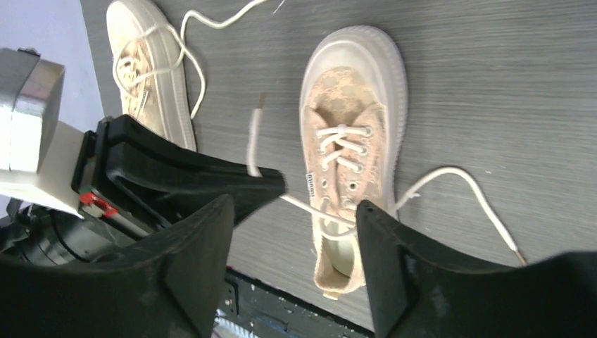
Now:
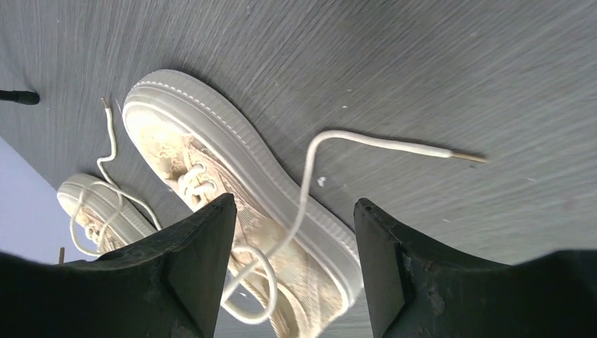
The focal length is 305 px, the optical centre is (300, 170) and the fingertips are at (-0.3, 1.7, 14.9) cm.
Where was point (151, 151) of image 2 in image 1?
[324, 83]
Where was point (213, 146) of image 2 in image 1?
[389, 126]
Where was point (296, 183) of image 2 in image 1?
[393, 182]
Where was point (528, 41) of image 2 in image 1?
out of view
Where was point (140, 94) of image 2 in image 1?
[370, 45]
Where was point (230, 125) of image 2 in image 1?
[401, 118]
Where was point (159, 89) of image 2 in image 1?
[384, 53]
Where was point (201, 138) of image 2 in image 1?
[387, 114]
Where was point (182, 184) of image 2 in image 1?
[337, 131]
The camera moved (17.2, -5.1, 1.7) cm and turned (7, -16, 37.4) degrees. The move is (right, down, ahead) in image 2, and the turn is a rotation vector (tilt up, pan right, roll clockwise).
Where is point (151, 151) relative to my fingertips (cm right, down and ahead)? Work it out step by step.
Match in image 1: (324, 83)
Lens distortion: small
Corrected for the turn = (324, 83) rotated by (-7, 16, -37.4) degrees = (358, 94)
Disparity in x = 358 − 151 = 207 px
Pixels from centre = 358 − 300 = 58 px
Depth = (focal length × move right − pixels from centre × move ahead) / disparity = (305 × 17.2 − 58 × 1.7) / 207 = (5246 − 98.6) / 207 = 5147.4 / 207 = 24.9 cm
Right of the camera = (x − centre x) × depth / focal length = (151 − 300) × 24.9 / 305 = -12.2 cm
Down from the camera = (y − centre y) × depth / focal length = (151 − 170) × 24.9 / 305 = -1.6 cm
From the fingertips = (right, down, depth) − fingertips = (-12.2, -1.6, 24.9) − (-0.3, 1.7, 14.9) = (-11.9, -3.3, 10.0) cm
Between the fingers? no
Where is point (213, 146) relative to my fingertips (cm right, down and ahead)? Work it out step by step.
Match in image 1: (389, 126)
Lens distortion: small
Corrected for the turn = (389, 126) rotated by (-7, 16, -37.4) degrees = (443, 81)
Disparity in x = 443 − 213 = 230 px
Pixels from centre = 443 − 300 = 143 px
Depth = (focal length × move right − pixels from centre × move ahead) / disparity = (305 × 17.2 − 143 × 1.7) / 230 = (5246 − 243.1) / 230 = 5002.9 / 230 = 21.8 cm
Right of the camera = (x − centre x) × depth / focal length = (213 − 300) × 21.8 / 305 = -6.2 cm
Down from the camera = (y − centre y) × depth / focal length = (146 − 170) × 21.8 / 305 = -1.7 cm
From the fingertips = (right, down, depth) − fingertips = (-6.2, -1.7, 21.8) − (-0.3, 1.7, 14.9) = (-5.9, -3.4, 6.9) cm
Between the fingers? no
